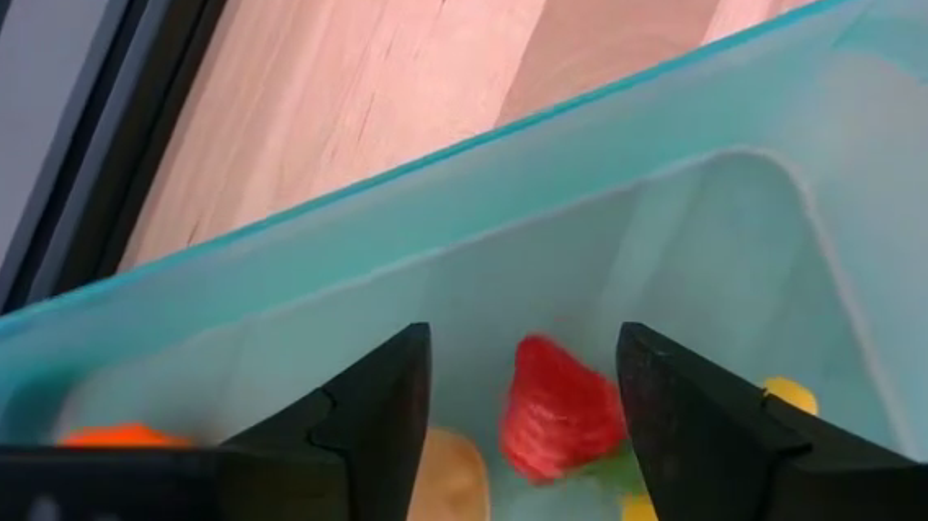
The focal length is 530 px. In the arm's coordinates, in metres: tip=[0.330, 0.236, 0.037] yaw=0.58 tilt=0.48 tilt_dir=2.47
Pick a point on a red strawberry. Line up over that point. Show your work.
Red strawberry: at (564, 414)
Going straight down, the gripper lands at: (534, 342)
Gap right in the picture ≈ 0.007 m
Gap up in the picture ≈ -0.014 m
Picture right, in the arm's axes = (cos(yaw), sin(yaw)) = (cos(0.58), sin(0.58)) = (0.836, 0.548)
Picture up, in the arm's axes = (-sin(yaw), cos(yaw)) = (-0.548, 0.836)
Move = gap right × picture right + gap up × picture up = 0.007 × (0.836, 0.548) + (-0.014) × (-0.548, 0.836) = (0.014, -0.008) m
Target = tip + move = (0.330, 0.236) + (0.014, -0.008) = (0.344, 0.228) m
Distance to move = √(0.014² + (-0.008)²) = 0.016 m
Already lined up (within 0.02 m)? 0.016 < 0.02, so yes
